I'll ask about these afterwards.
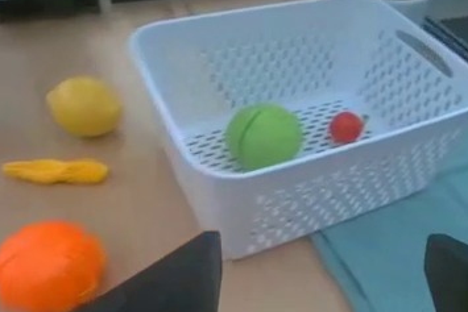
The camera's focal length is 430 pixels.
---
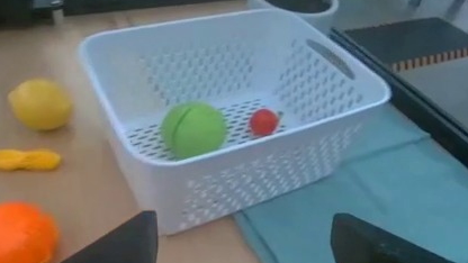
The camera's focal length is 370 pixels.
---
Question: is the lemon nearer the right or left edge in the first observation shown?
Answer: left

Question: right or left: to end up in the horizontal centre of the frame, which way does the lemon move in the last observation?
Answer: right

